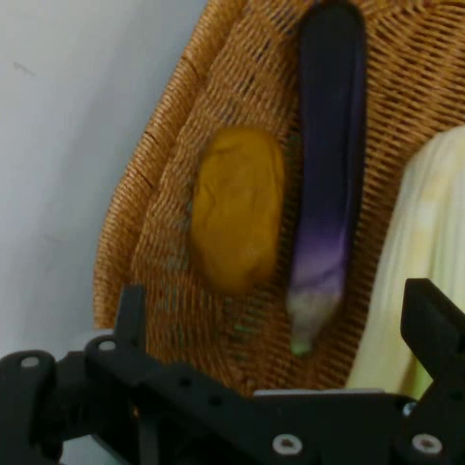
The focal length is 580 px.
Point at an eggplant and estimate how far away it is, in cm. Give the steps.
Pixel: (331, 145)
Edges: (304, 177), (362, 180)
Apparent size = √((362 − 304)² + (180 − 177)²) = 58 px
True size ≈ 3.1 cm
Distance from the camera = focal length × true size / apparent size = 580 × 3.1 / 58 = 31.0 cm
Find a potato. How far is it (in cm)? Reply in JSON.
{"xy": [236, 207], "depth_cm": 30.5}
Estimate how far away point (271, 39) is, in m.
0.364
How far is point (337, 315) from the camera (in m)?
0.308
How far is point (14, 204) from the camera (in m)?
0.350
